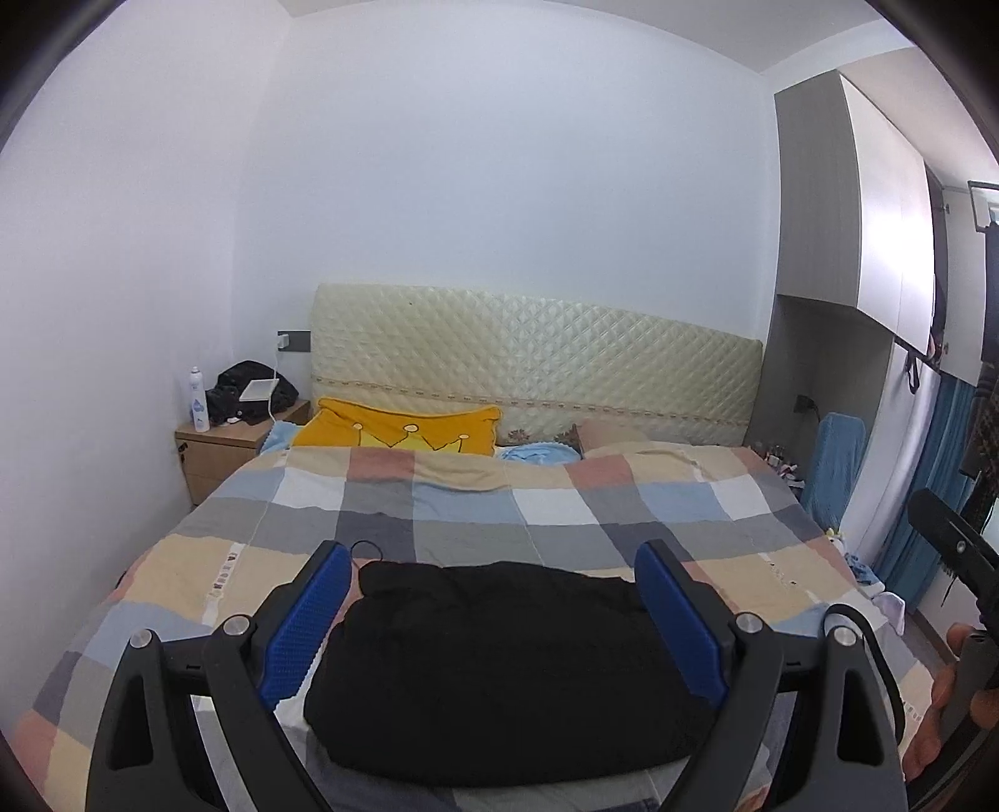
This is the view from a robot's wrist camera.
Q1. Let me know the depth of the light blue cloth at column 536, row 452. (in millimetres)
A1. 1262 mm.

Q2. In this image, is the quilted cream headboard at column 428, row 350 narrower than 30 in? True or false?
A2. True.

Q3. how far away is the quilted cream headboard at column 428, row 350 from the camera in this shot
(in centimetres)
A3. 128.9 cm.

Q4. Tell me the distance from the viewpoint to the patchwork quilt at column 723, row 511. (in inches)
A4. 38.9 in.

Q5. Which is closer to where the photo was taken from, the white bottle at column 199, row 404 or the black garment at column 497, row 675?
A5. The black garment.

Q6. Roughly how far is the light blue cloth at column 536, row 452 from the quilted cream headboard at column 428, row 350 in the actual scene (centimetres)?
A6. 50.4 cm.

